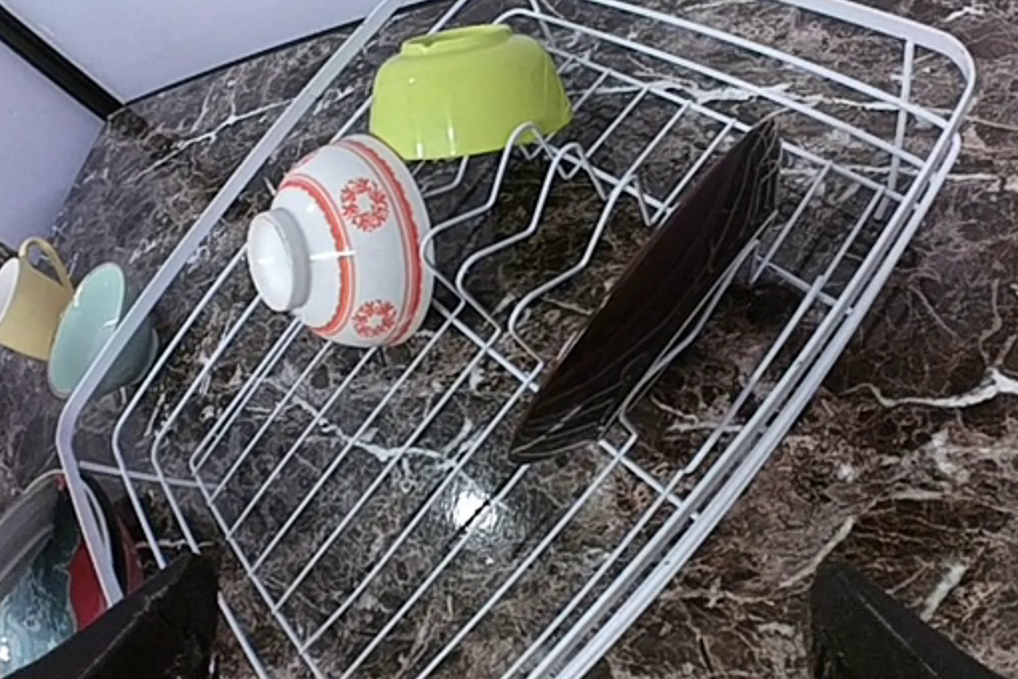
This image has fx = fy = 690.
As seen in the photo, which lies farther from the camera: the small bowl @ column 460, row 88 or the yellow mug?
yellow mug

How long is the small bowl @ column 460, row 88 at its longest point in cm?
9.5

